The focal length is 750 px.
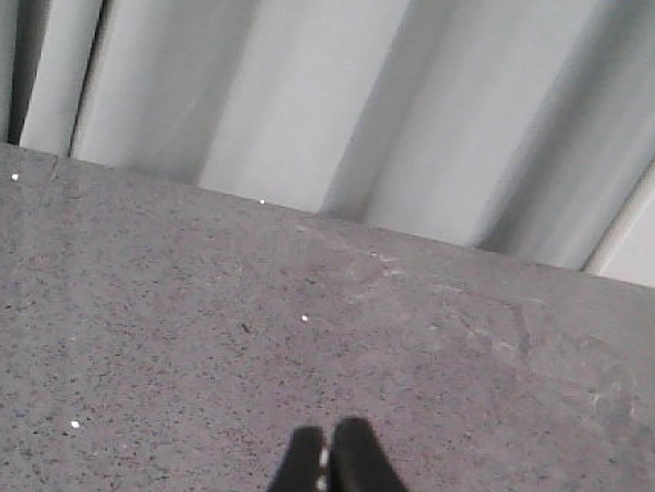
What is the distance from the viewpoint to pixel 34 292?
51.8cm

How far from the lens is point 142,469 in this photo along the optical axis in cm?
42.9

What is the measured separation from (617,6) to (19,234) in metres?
0.532

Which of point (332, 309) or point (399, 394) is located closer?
point (399, 394)

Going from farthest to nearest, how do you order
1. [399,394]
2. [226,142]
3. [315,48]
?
[226,142] > [315,48] > [399,394]

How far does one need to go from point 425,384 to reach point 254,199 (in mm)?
253

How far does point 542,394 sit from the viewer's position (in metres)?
0.610

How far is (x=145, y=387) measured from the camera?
18.93 inches

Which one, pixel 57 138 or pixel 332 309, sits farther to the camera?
pixel 57 138

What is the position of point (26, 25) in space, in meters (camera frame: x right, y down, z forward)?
(-0.243, -0.178, 0.619)

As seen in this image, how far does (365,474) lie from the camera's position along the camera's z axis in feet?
0.310

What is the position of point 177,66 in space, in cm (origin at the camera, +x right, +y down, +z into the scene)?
(-12.8, -15.3, 65.1)

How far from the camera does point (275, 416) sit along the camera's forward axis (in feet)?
1.628

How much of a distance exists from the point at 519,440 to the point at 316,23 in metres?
0.379

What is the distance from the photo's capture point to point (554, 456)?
0.553 meters

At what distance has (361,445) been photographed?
0.344ft

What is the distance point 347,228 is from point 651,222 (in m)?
0.314

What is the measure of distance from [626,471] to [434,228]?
1.019ft

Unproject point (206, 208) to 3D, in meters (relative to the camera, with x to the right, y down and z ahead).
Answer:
(-0.108, -0.033, 0.675)

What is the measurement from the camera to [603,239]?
0.804 metres

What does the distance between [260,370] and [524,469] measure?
0.657 feet

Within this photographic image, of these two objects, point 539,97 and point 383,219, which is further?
point 383,219

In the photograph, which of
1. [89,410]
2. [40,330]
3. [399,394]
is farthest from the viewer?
[399,394]
